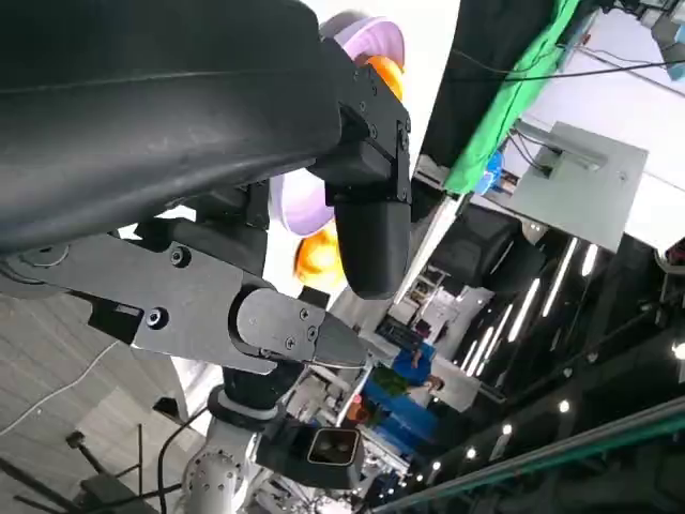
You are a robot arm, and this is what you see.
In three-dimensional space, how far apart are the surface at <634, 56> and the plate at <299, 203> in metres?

2.07

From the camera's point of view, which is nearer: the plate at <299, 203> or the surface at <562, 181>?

plate at <299, 203>

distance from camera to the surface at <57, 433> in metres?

1.59

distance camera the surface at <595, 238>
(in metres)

1.33

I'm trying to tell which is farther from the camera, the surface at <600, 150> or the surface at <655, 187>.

surface at <655, 187>

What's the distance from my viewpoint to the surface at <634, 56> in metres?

1.81

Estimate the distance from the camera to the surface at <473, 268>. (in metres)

2.23

